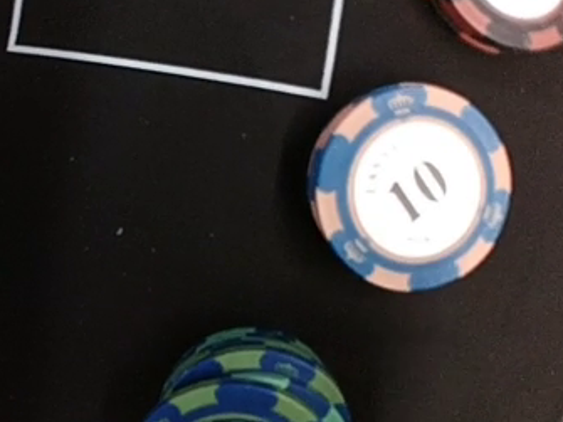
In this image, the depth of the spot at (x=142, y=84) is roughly 11.6 cm.
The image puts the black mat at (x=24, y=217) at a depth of 11.8 cm.
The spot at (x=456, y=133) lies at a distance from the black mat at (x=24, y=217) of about 9.3 cm.
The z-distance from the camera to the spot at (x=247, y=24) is 11.6 cm.
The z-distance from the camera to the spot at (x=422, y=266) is 11.0 cm.
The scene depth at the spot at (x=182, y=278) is 12.3 cm.
